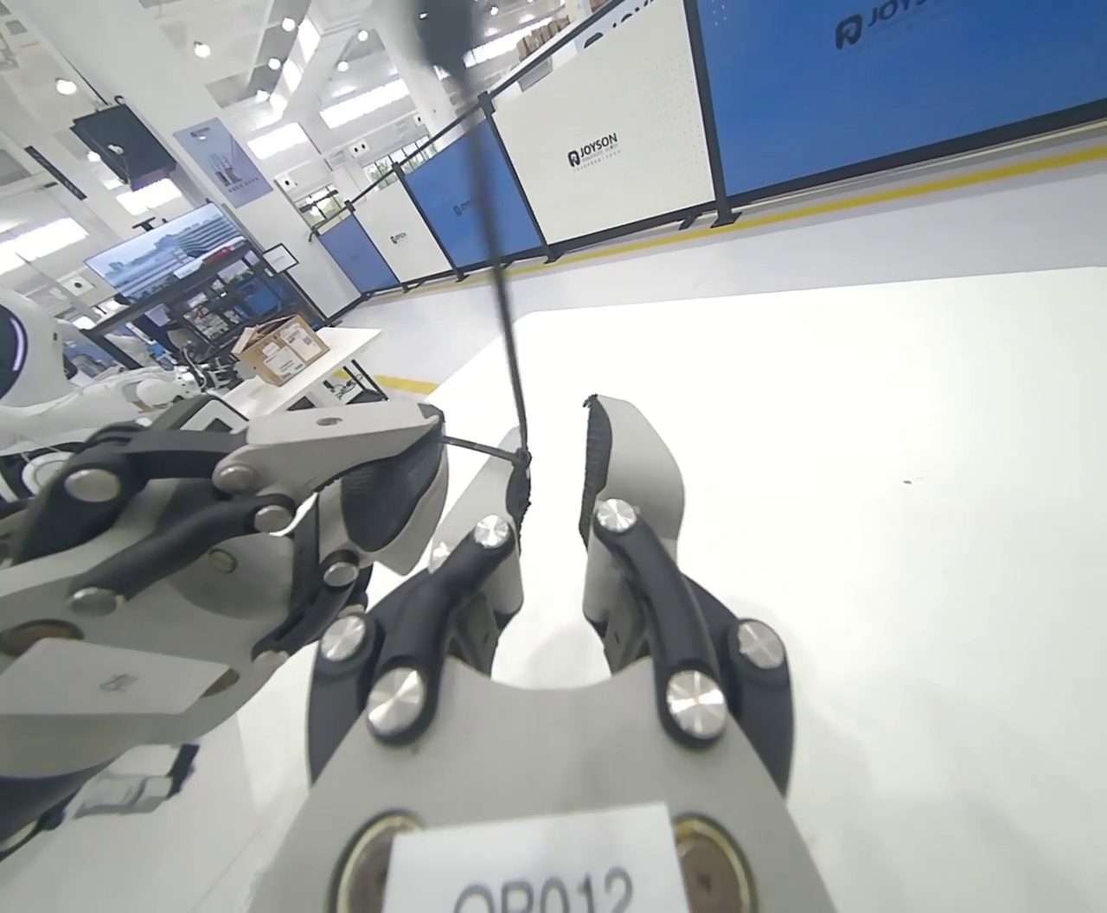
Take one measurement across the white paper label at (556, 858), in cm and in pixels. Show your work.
True size: about 3.3 cm
Opposite edges: (391, 858), (676, 858)
Size in the image = 676 - 391 = 285 px
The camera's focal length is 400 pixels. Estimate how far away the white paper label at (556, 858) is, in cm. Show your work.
Depth = focal length * true size / size in the image = 400 * 3.3 / 285 = 4.6 cm
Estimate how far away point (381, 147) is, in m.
4.56
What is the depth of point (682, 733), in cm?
5.5
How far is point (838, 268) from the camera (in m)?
1.42
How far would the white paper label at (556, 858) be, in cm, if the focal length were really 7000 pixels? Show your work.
Depth = focal length * true size / size in the image = 7000 * 3.3 / 285 = 81.1 cm
